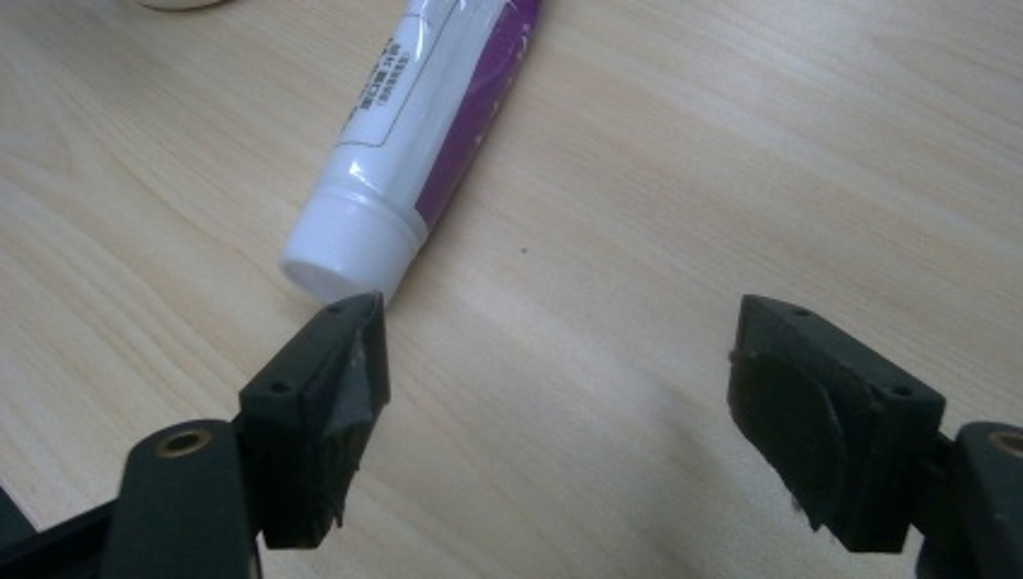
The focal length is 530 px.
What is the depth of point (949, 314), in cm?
13.1
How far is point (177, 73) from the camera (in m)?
0.18
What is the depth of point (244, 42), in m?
0.18
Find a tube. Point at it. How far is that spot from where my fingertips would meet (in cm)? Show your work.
Where the fingertips would meet: pixel (551, 329), depth ≈ 11.2 cm
Tube: pixel (437, 83), depth ≈ 13.6 cm
Ahead = object depth - fingertip depth = 13.6 - 11.2 = 2.4 cm
Right of the fingertips ≈ -2.8 cm
Down from the fingertips ≈ -6.2 cm
Total distance = √(ahead² + right² + down²) = √(2.4² + (-2.8)² + (-6.2)²) = 7.2 cm
